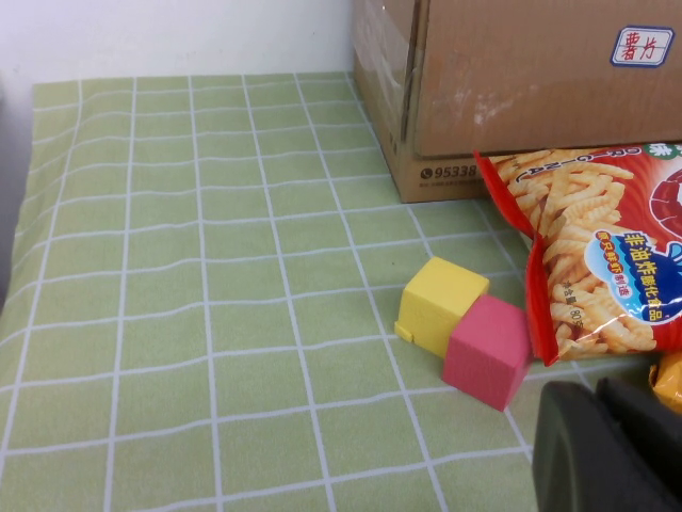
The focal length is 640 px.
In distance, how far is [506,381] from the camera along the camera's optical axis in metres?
0.320

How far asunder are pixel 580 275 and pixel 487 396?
0.255 feet

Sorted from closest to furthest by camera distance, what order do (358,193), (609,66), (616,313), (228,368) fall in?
1. (616,313)
2. (228,368)
3. (609,66)
4. (358,193)

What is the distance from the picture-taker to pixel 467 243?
440 millimetres

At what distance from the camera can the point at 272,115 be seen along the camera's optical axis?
569 millimetres

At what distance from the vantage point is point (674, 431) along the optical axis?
0.091 metres

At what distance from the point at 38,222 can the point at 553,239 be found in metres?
0.339

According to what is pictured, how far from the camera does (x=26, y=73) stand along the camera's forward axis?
0.596 meters

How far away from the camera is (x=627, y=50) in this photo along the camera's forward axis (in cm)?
40.5

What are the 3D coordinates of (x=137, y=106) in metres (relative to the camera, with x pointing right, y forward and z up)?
(-0.176, 0.572, 0.141)

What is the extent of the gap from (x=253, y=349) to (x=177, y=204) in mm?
153

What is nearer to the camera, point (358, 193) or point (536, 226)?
point (536, 226)

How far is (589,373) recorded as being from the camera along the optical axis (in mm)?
356

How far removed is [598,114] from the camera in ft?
1.418

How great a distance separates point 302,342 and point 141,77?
1.223ft

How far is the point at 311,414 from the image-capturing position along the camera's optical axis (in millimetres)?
330

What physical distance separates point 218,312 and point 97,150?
213mm

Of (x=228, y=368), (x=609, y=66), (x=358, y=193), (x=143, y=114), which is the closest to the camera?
(x=228, y=368)

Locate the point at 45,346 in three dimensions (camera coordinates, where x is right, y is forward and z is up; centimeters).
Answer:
(-16.1, 35.8, -4.5)

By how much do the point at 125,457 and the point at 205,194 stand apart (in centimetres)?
21.9

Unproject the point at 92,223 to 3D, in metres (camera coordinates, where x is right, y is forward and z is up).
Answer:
(-0.168, 0.443, 0.029)

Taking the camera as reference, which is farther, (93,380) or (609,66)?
(609,66)

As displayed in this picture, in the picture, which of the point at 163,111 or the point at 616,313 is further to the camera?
the point at 163,111
